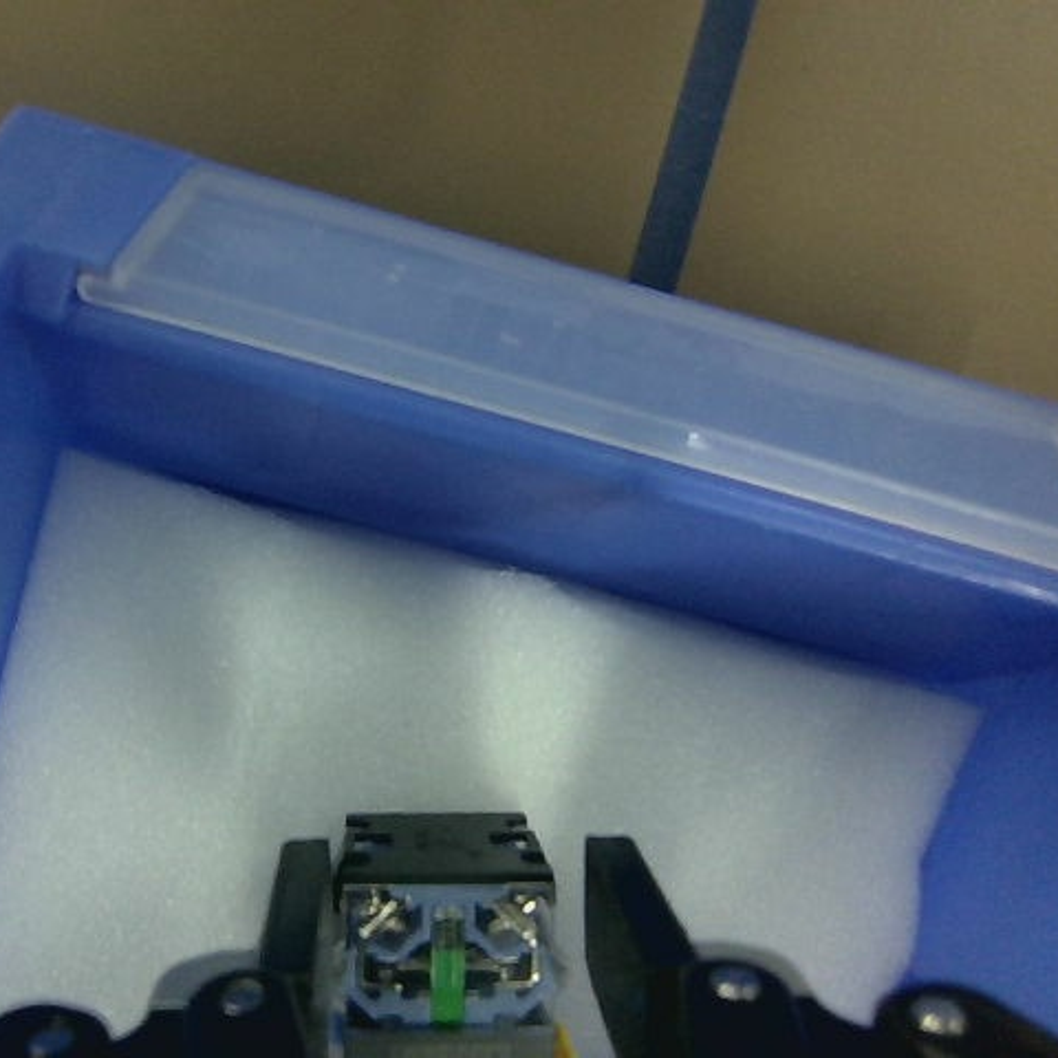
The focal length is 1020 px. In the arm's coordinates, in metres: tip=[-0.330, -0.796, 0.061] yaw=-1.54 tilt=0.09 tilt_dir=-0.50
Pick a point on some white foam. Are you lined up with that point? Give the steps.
White foam: pixel (232, 673)
Going straight down, the gripper lands at: (457, 900)
Error right in the picture: about -0.037 m
Error up in the picture: about 0.033 m
Picture right, in the arm's axes = (cos(yaw), sin(yaw)) = (cos(-1.54), sin(-1.54)) = (0.031, -1.000)
Picture up, in the arm's axes = (-sin(yaw), cos(yaw)) = (1.000, 0.031)
Move = error right * picture right + error up * picture up = -0.037 * (0.031, -1.000) + 0.033 * (1.000, 0.031) = (0.032, 0.038) m
New position = tip + move = (-0.330, -0.796) + (0.032, 0.038) = (-0.298, -0.758) m
Length of the move = sqrt(0.032^2 + 0.038^2) = 0.050 m
Lined up (within 0.02 m)? 0.050 >= 0.02, so no
